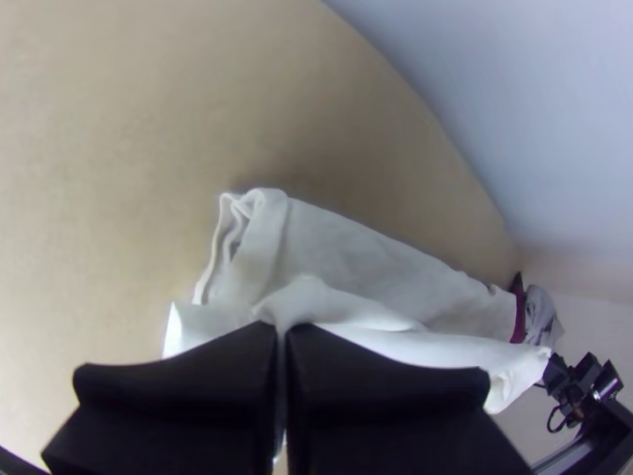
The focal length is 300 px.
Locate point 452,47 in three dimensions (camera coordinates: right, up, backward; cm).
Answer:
(18.2, 24.1, -30.5)

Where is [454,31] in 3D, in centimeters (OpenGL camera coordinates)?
(17.6, 24.7, -27.8)

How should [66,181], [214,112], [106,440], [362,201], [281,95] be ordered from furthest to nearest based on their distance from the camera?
[362,201], [281,95], [214,112], [66,181], [106,440]

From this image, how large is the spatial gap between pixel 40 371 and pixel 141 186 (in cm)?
11.4

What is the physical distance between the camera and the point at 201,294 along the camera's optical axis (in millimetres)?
148

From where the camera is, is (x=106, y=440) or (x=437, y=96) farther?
(x=437, y=96)

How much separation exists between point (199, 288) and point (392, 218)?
0.18 metres

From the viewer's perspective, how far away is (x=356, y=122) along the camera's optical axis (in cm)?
22.6

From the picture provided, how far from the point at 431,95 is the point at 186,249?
433 millimetres

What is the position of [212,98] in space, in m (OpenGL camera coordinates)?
(-0.056, 0.078, -0.149)

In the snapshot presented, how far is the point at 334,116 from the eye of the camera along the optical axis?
0.687ft

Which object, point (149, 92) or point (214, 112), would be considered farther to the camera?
point (214, 112)

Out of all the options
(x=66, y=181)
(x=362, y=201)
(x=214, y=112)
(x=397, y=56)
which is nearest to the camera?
(x=66, y=181)

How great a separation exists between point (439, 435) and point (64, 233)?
15.6 cm

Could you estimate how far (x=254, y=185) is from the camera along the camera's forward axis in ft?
0.56

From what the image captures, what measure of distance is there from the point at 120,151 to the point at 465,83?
1.425ft

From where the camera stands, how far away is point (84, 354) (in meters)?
0.11

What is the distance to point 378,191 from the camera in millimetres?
248

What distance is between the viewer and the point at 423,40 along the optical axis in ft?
1.02

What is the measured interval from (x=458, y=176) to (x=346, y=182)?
0.22m

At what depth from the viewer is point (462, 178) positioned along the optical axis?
37.5cm

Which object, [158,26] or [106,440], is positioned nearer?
[106,440]

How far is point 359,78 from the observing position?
22.6cm
